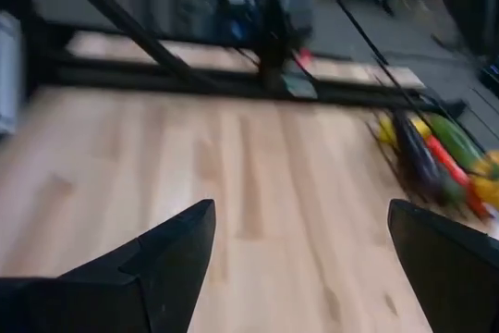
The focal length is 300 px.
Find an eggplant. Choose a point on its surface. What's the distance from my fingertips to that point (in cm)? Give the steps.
Where the fingertips would meet: pixel (309, 215), depth: about 10.9 cm
Eggplant: pixel (415, 156), depth: about 46.7 cm
Forward = object depth - fingertip depth = 46.7 - 10.9 = 35.8 cm
Right of the fingertips: about 20.0 cm
Down from the fingertips: about -3.0 cm
Total distance = sqrt(forward^2 + right^2 + down^2) = sqrt(35.8^2 + 20.0^2 + (-3.0)^2) = 41.1 cm
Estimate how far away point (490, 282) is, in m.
0.063
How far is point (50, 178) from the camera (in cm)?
35.2
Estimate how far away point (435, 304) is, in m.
0.081
